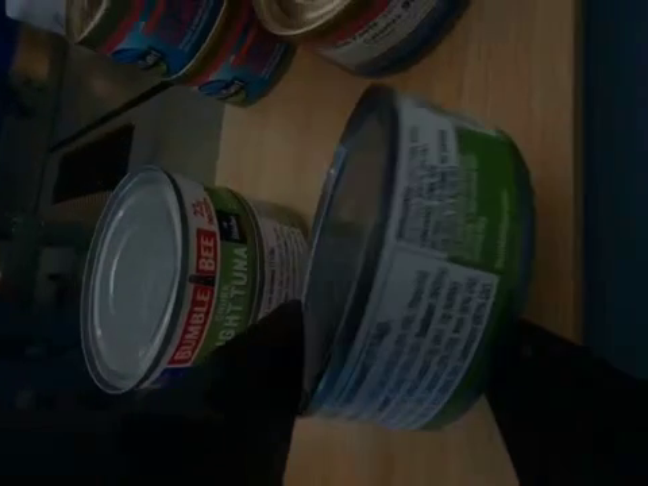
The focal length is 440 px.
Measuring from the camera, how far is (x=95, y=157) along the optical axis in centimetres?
271.9

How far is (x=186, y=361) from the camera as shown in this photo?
0.507 ft

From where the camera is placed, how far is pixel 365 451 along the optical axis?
15.0 cm

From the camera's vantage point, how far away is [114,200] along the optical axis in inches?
7.45

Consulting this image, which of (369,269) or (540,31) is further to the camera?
(540,31)

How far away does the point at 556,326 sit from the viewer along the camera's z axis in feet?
0.37

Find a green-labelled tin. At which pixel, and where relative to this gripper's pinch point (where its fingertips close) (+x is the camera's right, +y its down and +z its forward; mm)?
(436, 257), offset (2, -18, -30)

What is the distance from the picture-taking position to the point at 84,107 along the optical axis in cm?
312.1

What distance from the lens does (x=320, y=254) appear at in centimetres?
10.4

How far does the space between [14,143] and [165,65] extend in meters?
3.87

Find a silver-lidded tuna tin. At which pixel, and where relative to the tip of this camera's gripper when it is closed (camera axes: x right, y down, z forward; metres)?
(154, 282), offset (-0.077, -0.006, 0.047)

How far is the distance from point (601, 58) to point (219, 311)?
16.7 cm

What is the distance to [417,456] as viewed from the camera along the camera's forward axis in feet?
0.44

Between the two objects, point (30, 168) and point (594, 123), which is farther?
point (30, 168)

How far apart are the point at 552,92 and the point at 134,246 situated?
152 millimetres

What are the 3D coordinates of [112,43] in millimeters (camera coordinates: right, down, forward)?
(-90, -85, 194)

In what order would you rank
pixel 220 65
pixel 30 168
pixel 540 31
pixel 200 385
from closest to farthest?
pixel 200 385, pixel 540 31, pixel 220 65, pixel 30 168

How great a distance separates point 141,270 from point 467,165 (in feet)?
0.41

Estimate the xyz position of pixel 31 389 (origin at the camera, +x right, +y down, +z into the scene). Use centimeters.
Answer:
(-137.2, 69.1, 214.9)
